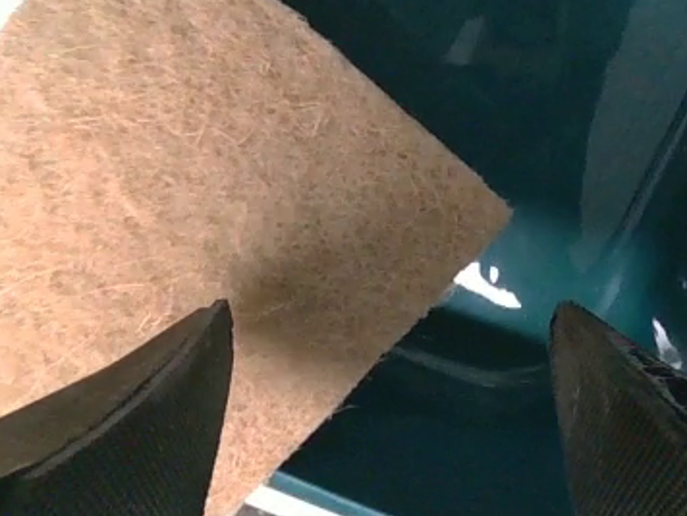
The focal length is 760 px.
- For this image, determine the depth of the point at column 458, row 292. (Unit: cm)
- Depth: 22.0 centimeters.
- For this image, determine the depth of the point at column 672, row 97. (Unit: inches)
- 7.4 inches from the camera.
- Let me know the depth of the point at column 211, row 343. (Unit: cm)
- Around 13.2 centimeters.
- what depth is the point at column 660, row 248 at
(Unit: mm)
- Estimated at 197 millimeters.
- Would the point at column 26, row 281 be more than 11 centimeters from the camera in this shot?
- yes
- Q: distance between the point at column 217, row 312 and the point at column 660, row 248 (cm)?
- Somewhere around 12.2 centimeters.
